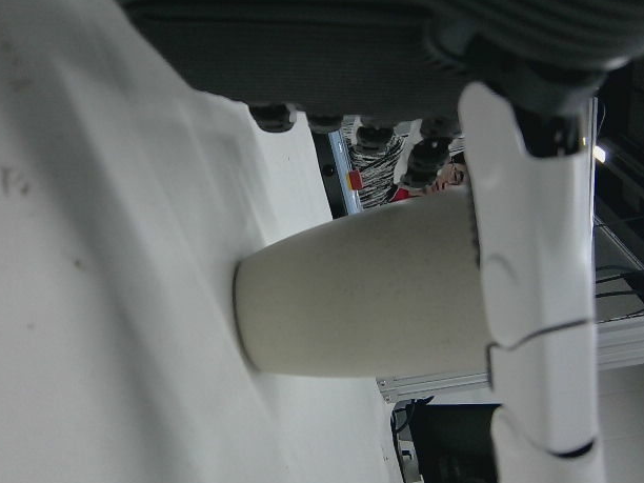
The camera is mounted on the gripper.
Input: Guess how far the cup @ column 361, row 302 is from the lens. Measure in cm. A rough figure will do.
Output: Its depth is about 18 cm.
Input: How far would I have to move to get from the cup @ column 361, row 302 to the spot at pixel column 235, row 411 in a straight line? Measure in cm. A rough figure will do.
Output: Around 6 cm, point to point.
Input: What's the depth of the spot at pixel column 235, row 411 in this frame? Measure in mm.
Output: Estimated at 183 mm.
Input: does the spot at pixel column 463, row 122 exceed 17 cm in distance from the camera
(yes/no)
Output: no
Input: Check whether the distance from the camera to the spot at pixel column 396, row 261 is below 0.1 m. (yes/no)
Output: no
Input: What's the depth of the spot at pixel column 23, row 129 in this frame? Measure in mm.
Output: Close to 102 mm.
